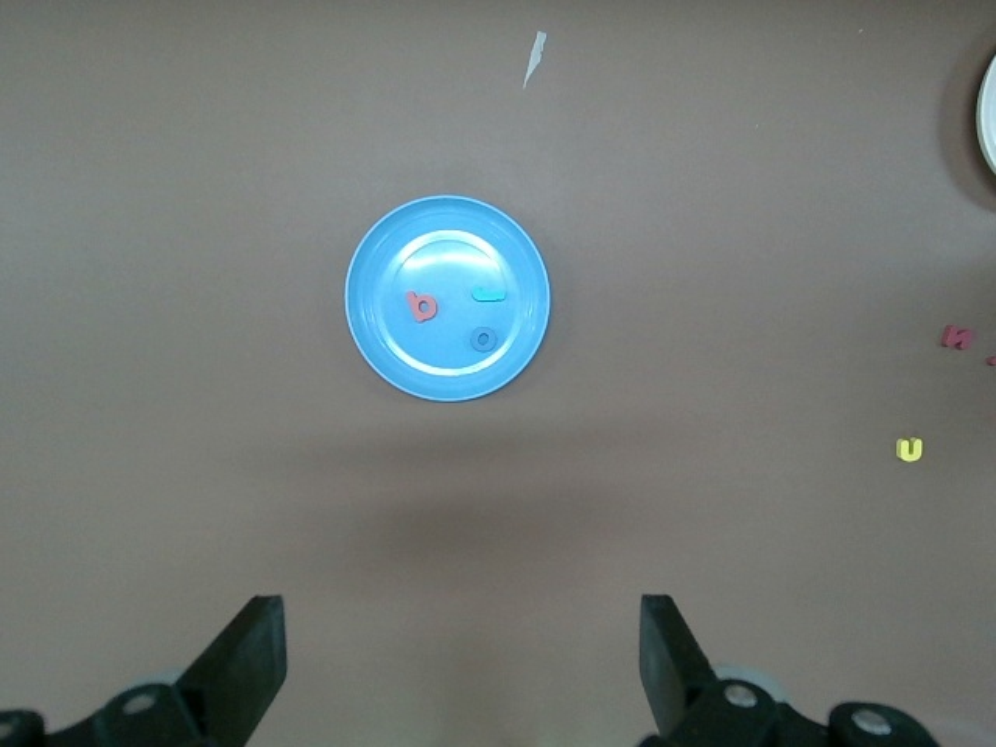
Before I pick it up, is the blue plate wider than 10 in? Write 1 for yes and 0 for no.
0
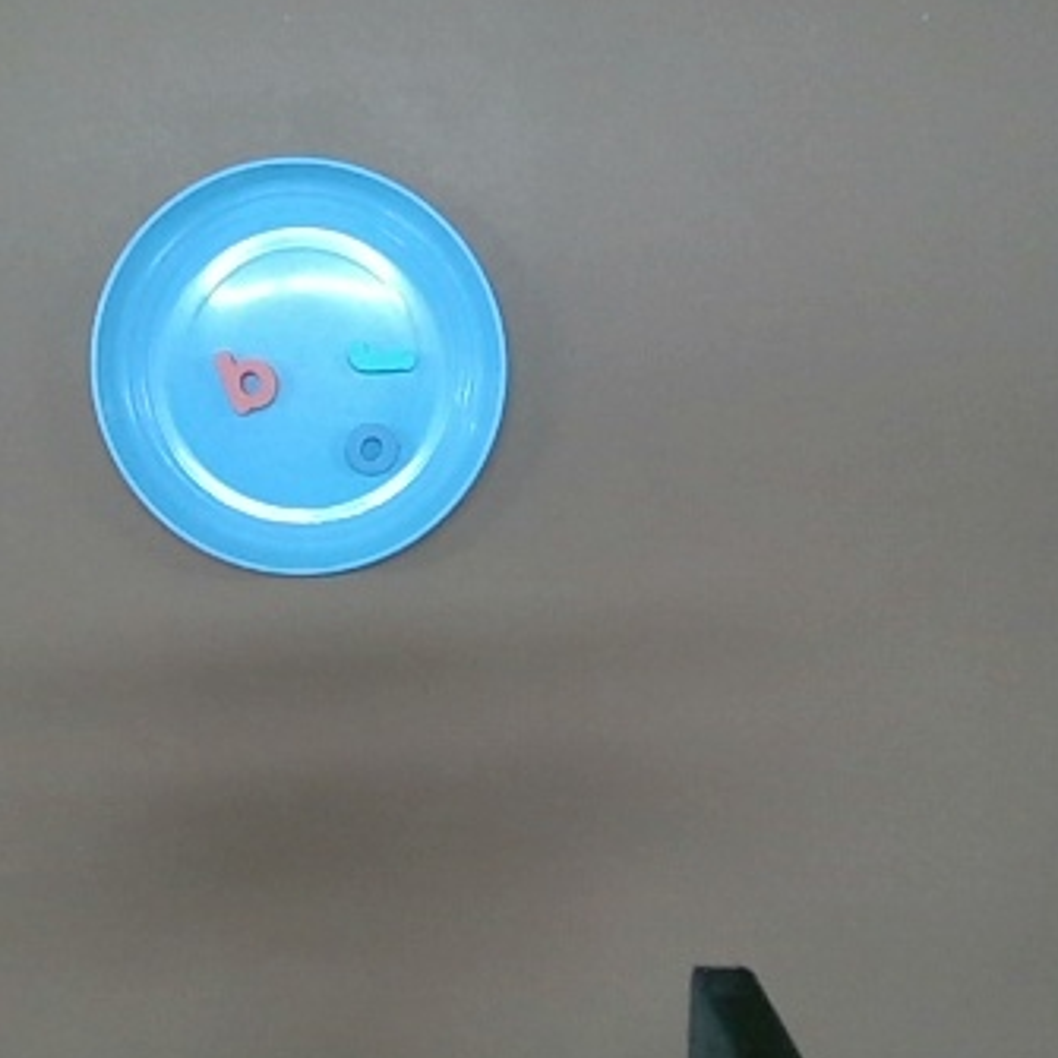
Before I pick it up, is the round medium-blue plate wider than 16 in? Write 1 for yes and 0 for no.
0
